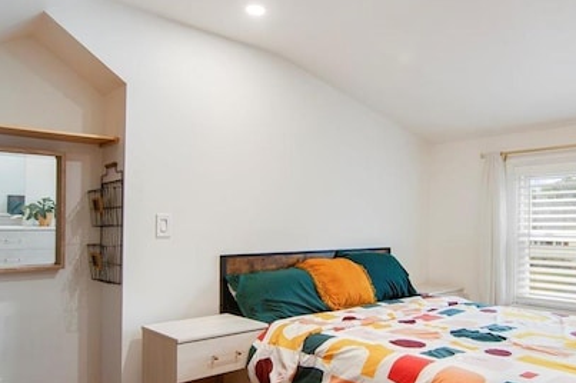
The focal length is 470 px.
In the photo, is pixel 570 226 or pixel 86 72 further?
pixel 570 226

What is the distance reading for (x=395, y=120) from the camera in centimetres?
408

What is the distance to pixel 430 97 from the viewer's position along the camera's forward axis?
3.55 meters

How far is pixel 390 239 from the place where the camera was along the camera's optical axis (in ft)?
13.1

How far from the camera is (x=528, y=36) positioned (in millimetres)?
2624

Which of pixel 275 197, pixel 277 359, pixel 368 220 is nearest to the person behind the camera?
pixel 277 359

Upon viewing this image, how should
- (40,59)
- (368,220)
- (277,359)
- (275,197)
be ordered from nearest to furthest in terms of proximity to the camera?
(277,359) < (40,59) < (275,197) < (368,220)

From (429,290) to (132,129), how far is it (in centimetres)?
255

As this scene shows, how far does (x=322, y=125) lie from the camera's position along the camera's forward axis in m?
3.57

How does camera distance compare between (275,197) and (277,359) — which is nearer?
(277,359)

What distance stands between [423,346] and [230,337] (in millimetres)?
976

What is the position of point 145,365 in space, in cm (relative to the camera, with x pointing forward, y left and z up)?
(243, 74, -91)

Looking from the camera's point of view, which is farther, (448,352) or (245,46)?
(245,46)

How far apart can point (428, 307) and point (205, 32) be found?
2.18 metres

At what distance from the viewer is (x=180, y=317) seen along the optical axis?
272cm

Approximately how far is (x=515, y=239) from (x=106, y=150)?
3126 millimetres

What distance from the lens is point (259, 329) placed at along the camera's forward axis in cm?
249

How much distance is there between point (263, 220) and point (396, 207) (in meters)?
1.45

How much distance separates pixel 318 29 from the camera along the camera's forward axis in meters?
2.89

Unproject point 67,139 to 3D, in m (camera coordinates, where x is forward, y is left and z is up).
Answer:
(2.64, 1.18, 0.27)

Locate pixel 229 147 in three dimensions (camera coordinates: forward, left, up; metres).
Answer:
(3.02, 0.36, 0.27)

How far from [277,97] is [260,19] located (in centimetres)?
60

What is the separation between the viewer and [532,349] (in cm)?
191
